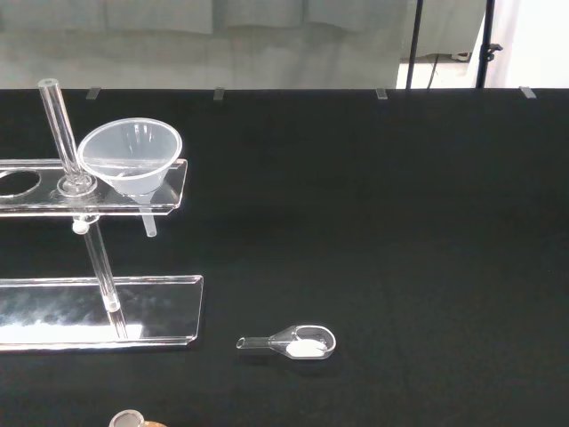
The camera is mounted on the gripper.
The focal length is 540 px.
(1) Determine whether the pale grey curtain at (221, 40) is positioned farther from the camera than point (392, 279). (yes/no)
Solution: yes
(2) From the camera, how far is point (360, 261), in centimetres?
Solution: Maybe 69.8 centimetres.
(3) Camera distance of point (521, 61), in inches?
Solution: 53.8 inches or so.
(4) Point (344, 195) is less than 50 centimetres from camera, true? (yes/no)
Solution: no
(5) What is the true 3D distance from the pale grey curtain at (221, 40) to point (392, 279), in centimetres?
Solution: Approximately 73.0 centimetres.
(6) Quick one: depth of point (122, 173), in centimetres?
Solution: Point (122, 173) sits about 51.2 centimetres away.
